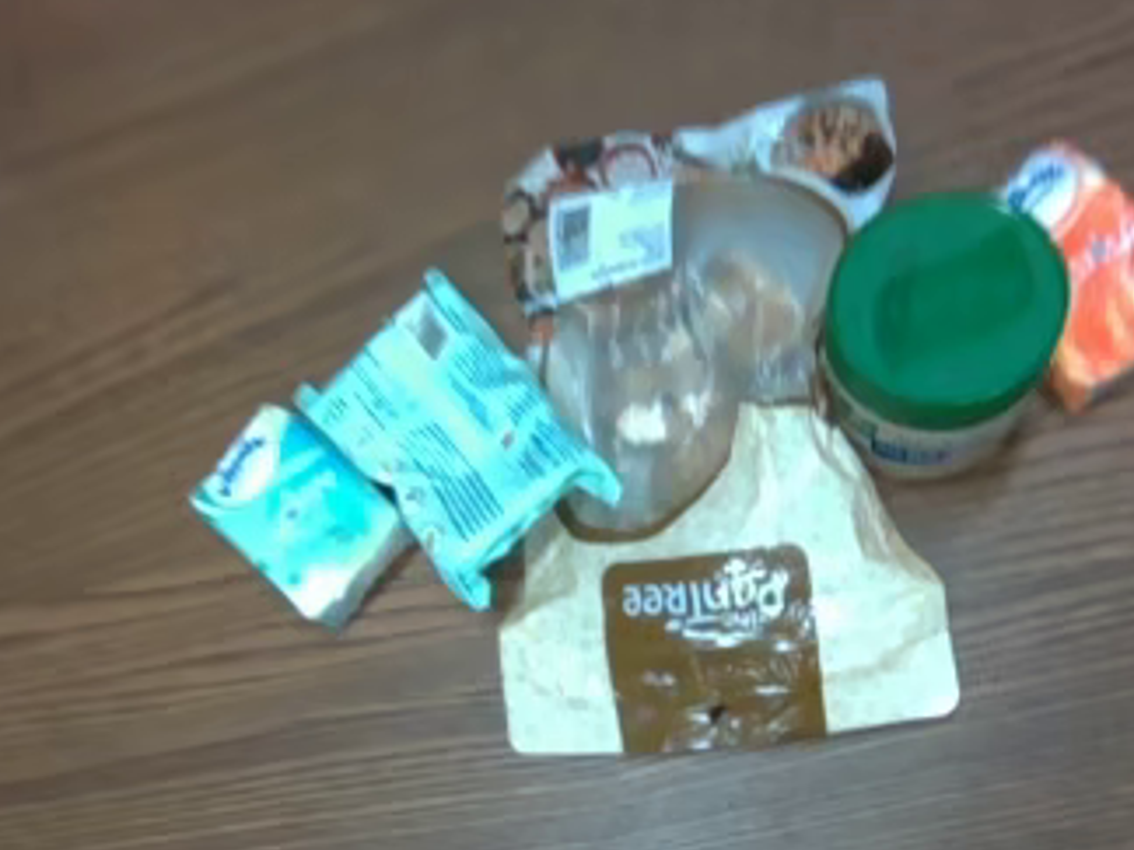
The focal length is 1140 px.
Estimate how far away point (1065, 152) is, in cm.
37.3
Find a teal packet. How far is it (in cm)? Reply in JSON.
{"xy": [439, 418], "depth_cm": 41.9}
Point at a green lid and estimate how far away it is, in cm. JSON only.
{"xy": [950, 285], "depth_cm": 32.1}
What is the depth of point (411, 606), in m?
0.433
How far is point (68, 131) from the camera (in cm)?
51.3
